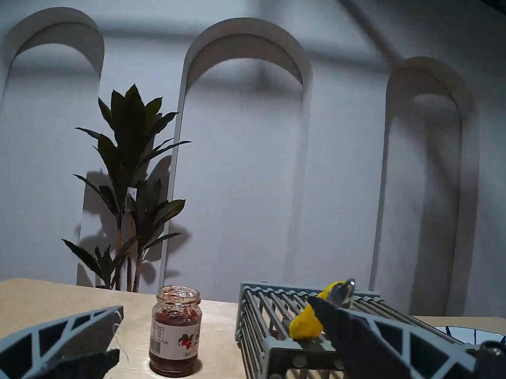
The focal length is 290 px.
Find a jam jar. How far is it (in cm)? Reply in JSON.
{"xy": [174, 336], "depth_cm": 30.8}
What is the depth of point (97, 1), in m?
1.637
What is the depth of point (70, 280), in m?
1.845
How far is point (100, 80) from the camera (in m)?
1.829
